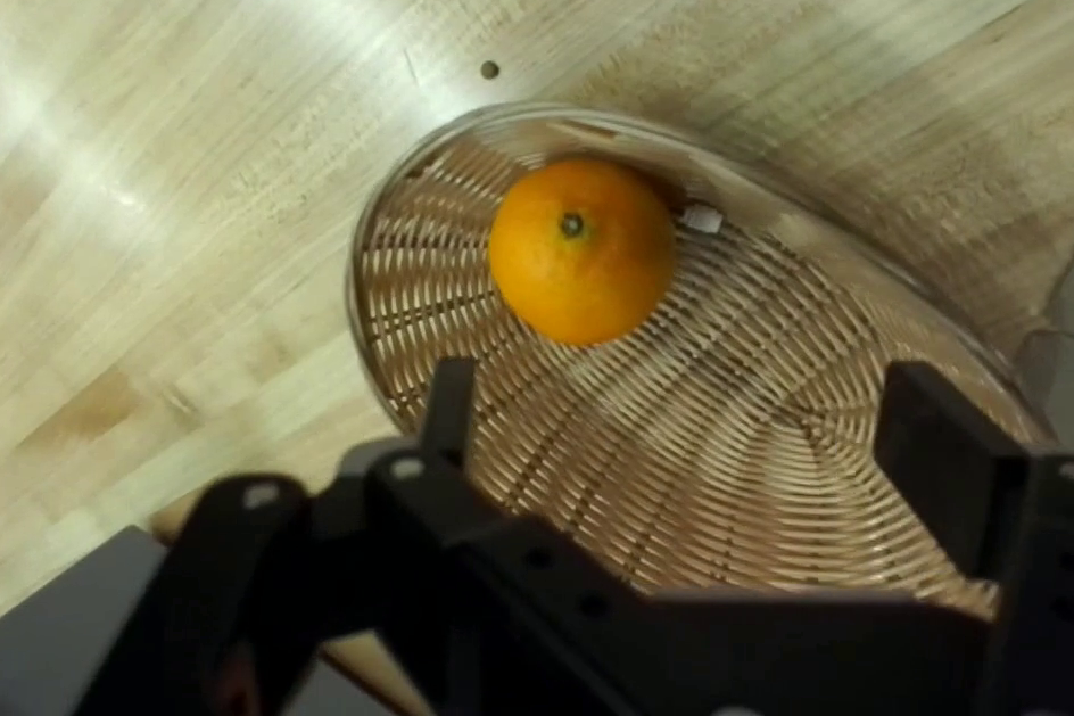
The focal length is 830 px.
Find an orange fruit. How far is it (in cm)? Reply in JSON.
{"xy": [580, 241], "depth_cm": 23.6}
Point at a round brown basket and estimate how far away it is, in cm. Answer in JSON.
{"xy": [677, 438], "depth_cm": 30.2}
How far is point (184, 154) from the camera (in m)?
0.35
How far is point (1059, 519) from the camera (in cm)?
10.1
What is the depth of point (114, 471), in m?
0.48
